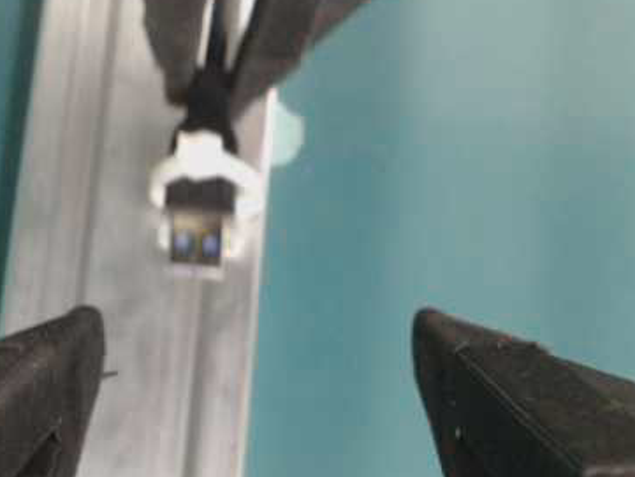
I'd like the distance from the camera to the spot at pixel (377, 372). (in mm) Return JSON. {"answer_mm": 290}
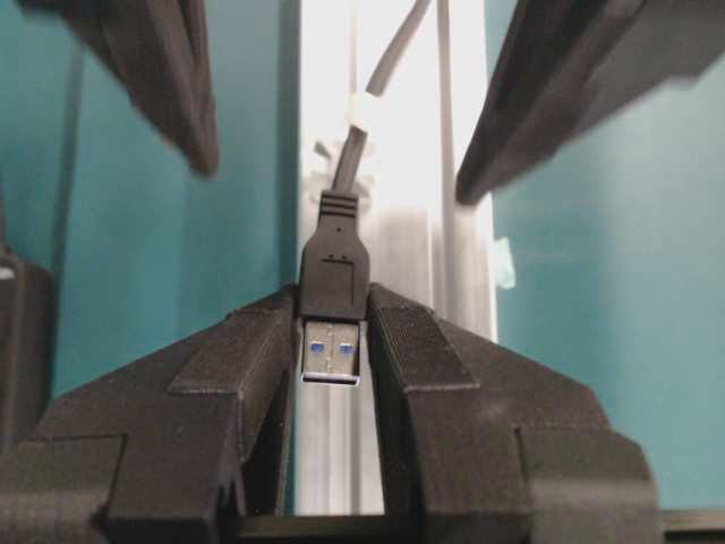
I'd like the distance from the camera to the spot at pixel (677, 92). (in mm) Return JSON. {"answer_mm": 253}
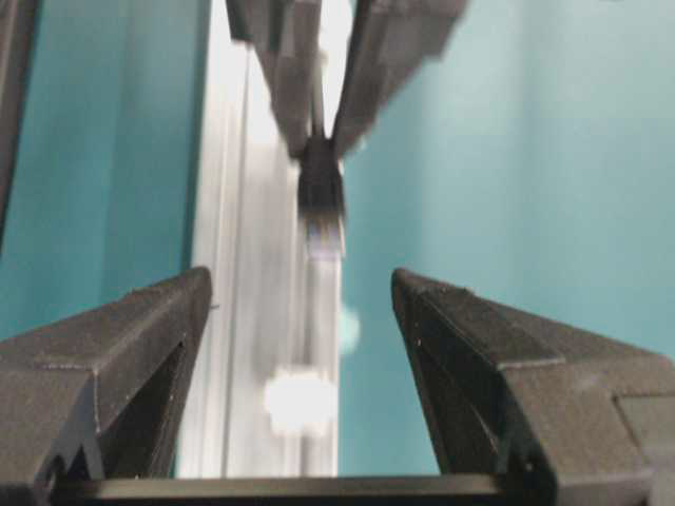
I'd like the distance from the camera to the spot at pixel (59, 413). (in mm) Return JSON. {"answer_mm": 76}
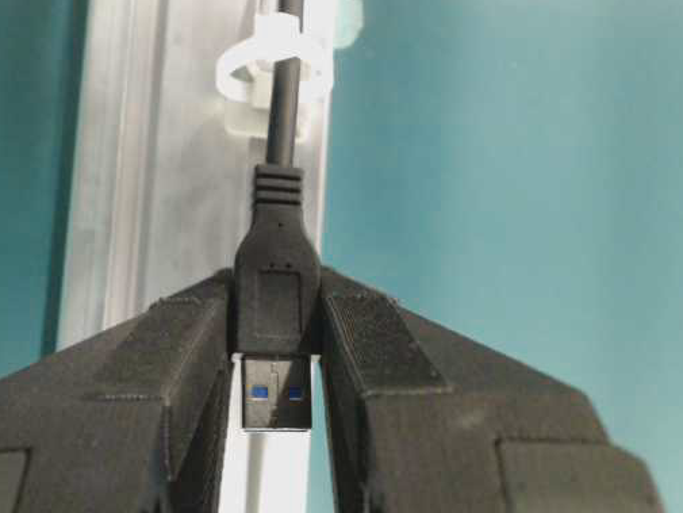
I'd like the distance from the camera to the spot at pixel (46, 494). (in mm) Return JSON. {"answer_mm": 73}
